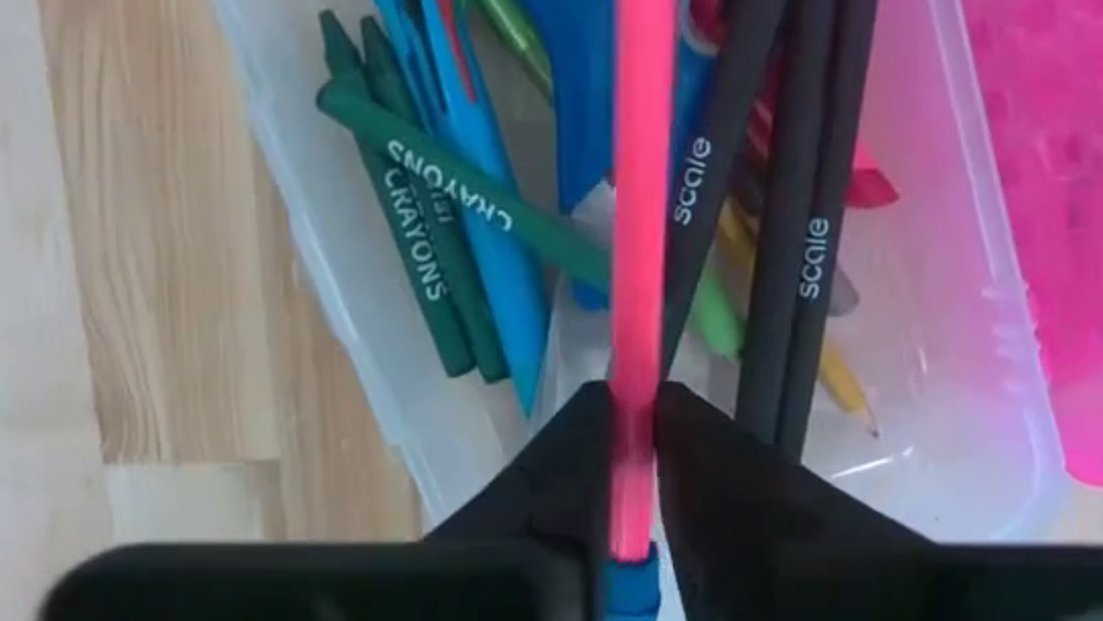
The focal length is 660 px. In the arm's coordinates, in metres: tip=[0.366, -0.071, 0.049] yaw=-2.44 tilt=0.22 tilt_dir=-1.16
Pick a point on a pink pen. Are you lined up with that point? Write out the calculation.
Pink pen: at (633, 360)
Spot straight below the gripper: (604, 350)
Gap right in the picture ≈ -0.002 m
Gap up in the picture ≈ 0.011 m
Picture right, in the arm's axes = (cos(yaw), sin(yaw)) = (cos(-2.44), sin(-2.44)) = (-0.764, -0.645)
Picture up, in the arm's axes = (-sin(yaw), cos(yaw)) = (0.645, -0.764)
Move = gap right × picture right + gap up × picture up = -0.002 × (-0.764, -0.645) + 0.011 × (0.645, -0.764) = (0.009, -0.007) m
Goal = tip + move = (0.366, -0.071) + (0.009, -0.007) = (0.375, -0.078) m
Length of the move = √(0.009² + (-0.007)²) = 0.011 m
Lined up (within 0.02 m)? 0.011 < 0.02, so yes
